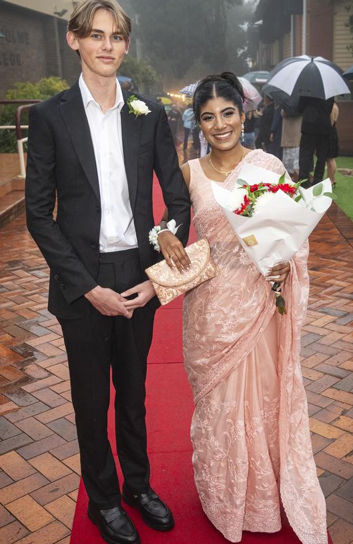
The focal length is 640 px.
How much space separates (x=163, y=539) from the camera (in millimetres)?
2759

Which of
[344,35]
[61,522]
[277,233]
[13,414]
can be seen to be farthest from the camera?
[344,35]

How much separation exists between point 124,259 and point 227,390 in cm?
72

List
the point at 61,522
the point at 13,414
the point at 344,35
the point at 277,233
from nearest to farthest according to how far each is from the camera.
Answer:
the point at 277,233
the point at 61,522
the point at 13,414
the point at 344,35

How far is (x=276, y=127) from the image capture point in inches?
469

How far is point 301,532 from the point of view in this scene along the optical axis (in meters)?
2.68

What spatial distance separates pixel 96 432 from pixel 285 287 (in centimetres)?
102

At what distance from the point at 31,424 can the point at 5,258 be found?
382 cm

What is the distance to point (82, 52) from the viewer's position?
2.47 m

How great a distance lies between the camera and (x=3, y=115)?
45.8ft

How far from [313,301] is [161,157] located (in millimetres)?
3513

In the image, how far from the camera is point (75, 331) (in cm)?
260

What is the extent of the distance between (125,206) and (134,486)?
1.28m

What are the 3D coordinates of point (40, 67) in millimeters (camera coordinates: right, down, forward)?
(-4306, -6460, 20140)

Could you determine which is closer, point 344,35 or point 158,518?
point 158,518

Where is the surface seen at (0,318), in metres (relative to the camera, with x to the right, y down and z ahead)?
(-1.53, 0.40, 5.52)

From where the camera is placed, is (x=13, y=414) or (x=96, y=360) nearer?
(x=96, y=360)

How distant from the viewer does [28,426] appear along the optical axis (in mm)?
3783

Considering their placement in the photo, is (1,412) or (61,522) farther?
(1,412)

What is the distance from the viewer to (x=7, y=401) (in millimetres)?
4080

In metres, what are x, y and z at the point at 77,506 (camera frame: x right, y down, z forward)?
(-0.47, 1.11, 3.02)

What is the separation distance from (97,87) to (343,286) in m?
4.23

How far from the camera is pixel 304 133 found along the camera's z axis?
9.81m
